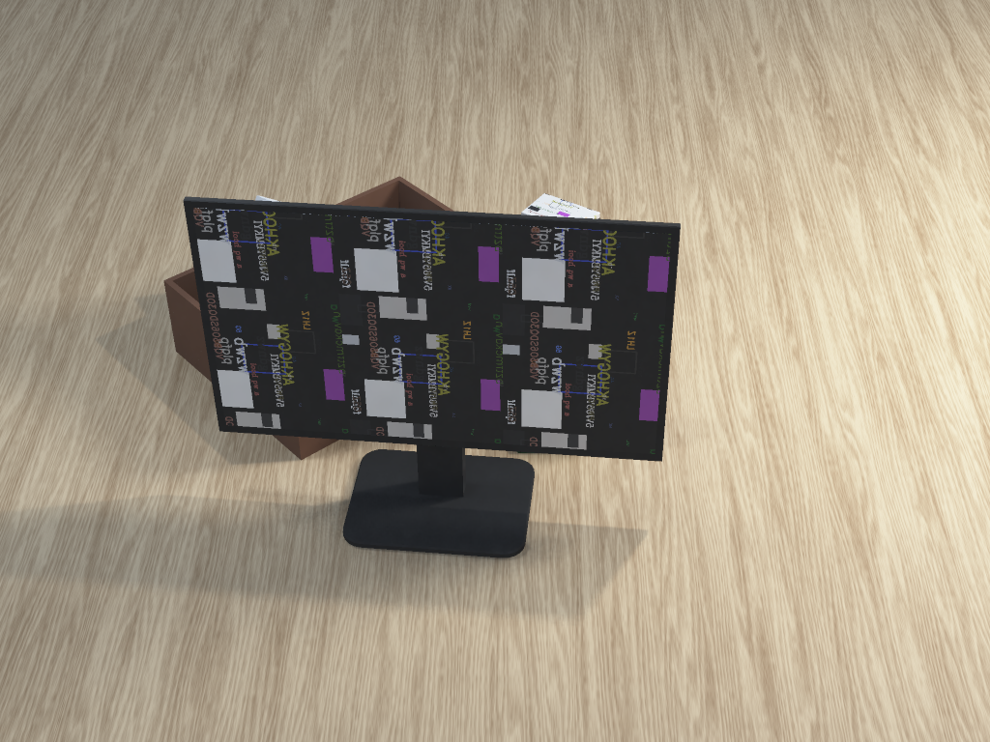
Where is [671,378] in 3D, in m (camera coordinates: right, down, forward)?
(0.238, 0.010, 2.104)

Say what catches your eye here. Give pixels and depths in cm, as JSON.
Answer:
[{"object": "monitor", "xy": [437, 350], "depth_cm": 175.9}]

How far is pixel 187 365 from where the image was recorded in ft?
7.003

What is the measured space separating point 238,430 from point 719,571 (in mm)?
595

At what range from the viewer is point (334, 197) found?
8.089 ft

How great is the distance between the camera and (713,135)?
2.606 meters

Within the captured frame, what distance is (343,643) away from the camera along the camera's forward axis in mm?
1741

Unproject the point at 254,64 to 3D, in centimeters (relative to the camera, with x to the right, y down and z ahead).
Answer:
(-43.4, -55.4, 281.8)

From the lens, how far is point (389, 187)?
2.272 meters

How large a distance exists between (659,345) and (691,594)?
299 millimetres

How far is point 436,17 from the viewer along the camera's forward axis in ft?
9.703

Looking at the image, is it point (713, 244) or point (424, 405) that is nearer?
point (424, 405)

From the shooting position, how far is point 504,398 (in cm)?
179.2

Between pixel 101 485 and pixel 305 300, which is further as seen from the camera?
pixel 101 485

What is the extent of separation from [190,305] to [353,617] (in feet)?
1.696

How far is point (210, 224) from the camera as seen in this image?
168.6 centimetres

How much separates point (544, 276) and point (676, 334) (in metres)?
0.541

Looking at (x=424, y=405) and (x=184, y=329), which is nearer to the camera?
(x=424, y=405)
